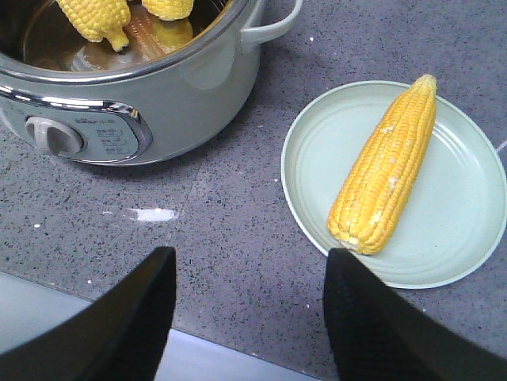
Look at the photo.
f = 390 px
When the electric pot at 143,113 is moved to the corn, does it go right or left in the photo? right
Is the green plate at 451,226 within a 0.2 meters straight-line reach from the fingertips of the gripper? no
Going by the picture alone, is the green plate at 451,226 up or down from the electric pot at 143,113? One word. down
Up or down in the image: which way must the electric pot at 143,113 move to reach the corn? down
